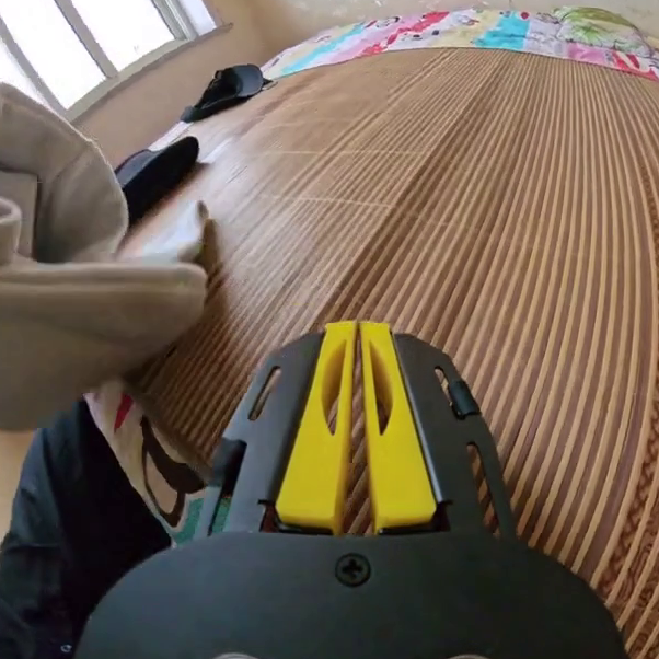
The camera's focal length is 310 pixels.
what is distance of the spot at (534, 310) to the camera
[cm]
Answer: 16.3 centimetres
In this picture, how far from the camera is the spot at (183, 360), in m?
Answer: 0.247 metres
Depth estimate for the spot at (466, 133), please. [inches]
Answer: 11.4 inches
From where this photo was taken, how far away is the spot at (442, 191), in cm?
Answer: 24.7 centimetres
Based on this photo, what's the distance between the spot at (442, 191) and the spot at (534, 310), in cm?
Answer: 14.2 centimetres
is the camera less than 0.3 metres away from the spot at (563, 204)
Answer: yep
